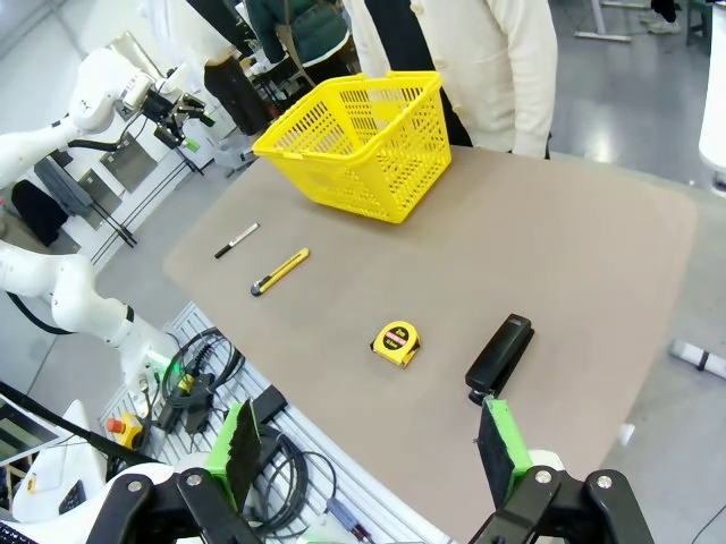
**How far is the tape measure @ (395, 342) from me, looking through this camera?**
569 millimetres.

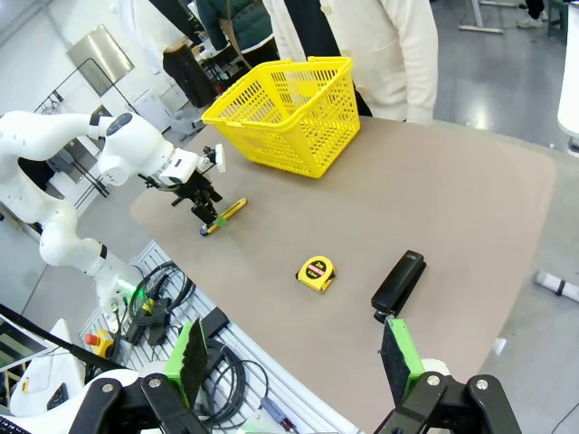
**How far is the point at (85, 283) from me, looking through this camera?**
2892 millimetres.

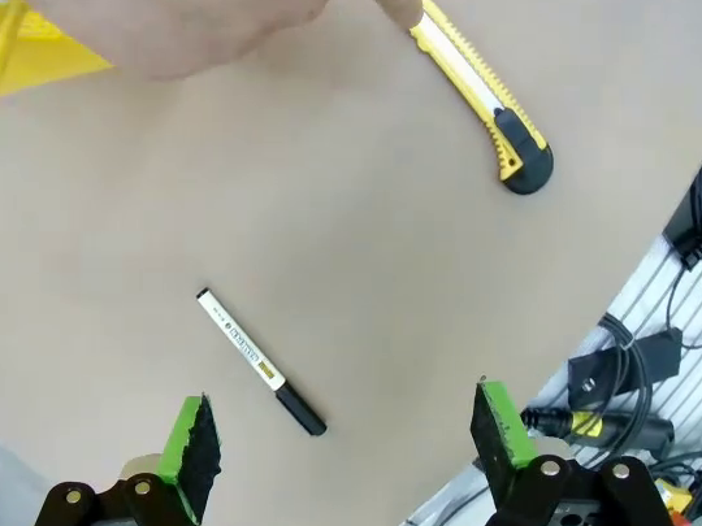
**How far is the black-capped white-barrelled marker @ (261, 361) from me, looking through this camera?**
326 millimetres.

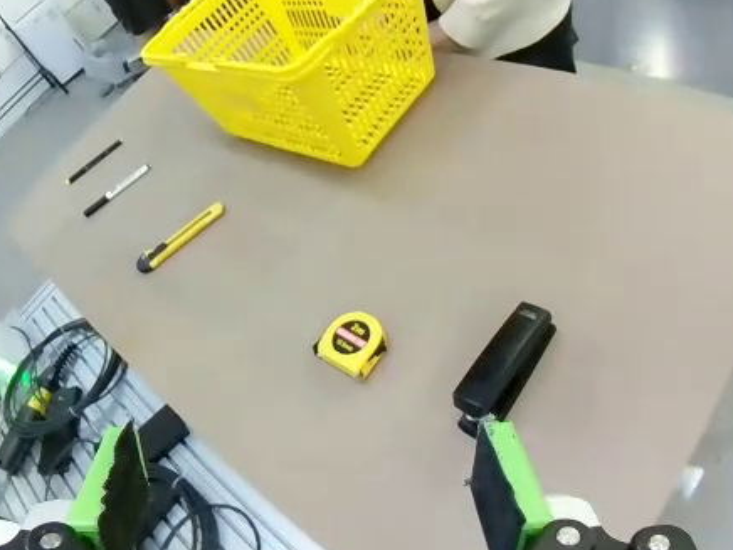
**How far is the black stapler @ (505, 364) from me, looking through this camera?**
480 millimetres.

